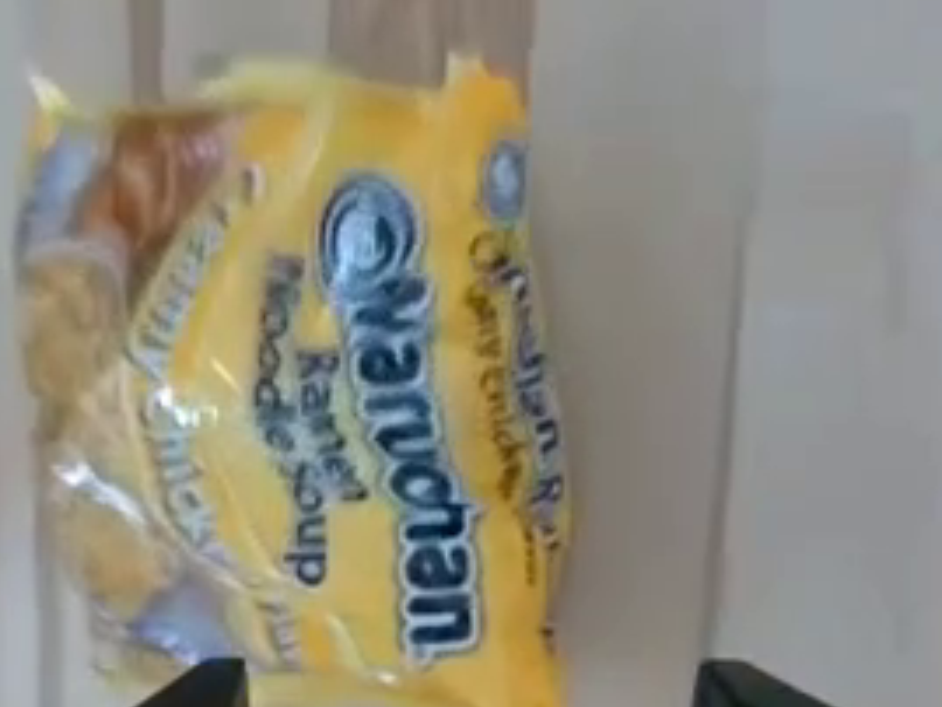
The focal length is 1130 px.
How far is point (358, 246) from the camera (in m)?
0.196
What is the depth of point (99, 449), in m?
0.224
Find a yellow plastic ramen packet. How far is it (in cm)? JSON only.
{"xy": [281, 323], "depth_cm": 20.4}
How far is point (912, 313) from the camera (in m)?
0.198
